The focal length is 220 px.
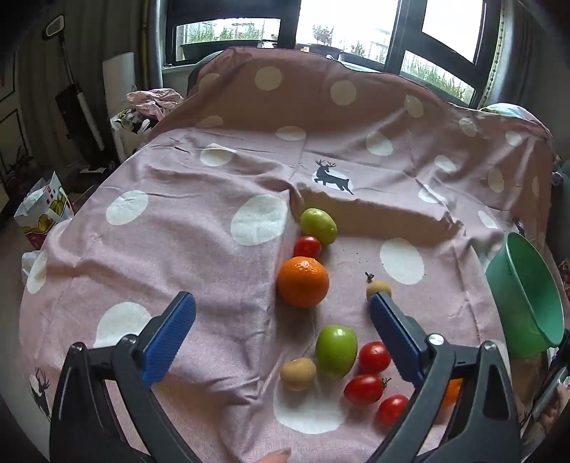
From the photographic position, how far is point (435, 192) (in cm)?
35.1

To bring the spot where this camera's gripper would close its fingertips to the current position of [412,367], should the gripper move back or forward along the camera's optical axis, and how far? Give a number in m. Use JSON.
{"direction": "back", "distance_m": 0.072}

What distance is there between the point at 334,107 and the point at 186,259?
1.518 feet

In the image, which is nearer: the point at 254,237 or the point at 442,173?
the point at 254,237

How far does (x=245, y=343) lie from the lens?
13.8cm

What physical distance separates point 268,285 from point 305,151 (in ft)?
0.998

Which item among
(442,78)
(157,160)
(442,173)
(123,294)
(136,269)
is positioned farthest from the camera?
(442,78)

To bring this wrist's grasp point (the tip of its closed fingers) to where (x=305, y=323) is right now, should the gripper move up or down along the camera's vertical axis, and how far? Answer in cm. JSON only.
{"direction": "down", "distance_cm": 4.6}

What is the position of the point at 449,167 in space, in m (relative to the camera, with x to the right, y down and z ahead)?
(0.411, -0.165, 0.416)

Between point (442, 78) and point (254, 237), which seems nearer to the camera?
point (254, 237)

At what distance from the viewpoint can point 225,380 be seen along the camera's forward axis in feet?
0.373

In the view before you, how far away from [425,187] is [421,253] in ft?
0.542

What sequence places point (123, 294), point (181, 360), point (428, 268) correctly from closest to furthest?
point (181, 360) < point (123, 294) < point (428, 268)

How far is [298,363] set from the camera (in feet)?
0.455

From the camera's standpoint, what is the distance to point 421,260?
0.247m

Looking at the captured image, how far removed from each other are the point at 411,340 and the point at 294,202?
0.694 ft

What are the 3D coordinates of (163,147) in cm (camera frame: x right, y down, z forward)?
(-23.8, -16.7, 35.4)

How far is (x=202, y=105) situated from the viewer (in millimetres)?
451

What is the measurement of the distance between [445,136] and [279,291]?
1.955 feet

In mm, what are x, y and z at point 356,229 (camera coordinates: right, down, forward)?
(89, -4, 266)

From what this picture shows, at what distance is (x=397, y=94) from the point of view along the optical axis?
429 mm

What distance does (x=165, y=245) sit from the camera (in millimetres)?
216

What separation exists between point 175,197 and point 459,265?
396 millimetres

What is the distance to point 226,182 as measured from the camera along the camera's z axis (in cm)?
28.0

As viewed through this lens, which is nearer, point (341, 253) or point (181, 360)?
point (181, 360)

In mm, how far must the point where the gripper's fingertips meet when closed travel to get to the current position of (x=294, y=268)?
44

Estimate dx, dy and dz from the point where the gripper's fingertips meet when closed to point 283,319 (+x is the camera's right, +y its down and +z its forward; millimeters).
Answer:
(-2, 40, 48)
